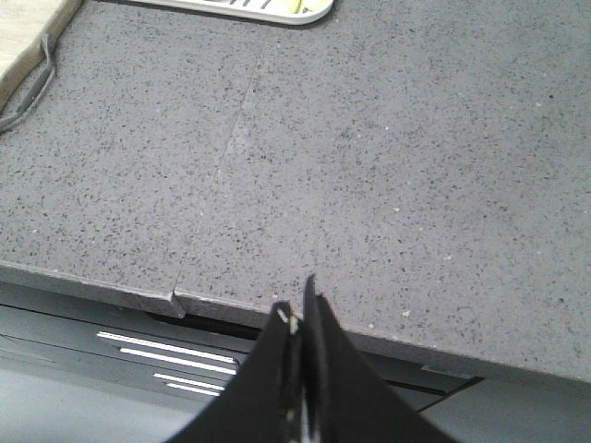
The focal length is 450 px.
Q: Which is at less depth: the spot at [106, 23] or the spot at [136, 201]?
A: The spot at [136, 201].
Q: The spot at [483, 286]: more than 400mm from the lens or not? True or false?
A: False.
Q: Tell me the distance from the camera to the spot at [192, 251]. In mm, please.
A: 291mm.
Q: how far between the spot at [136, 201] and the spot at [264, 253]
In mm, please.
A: 96mm.
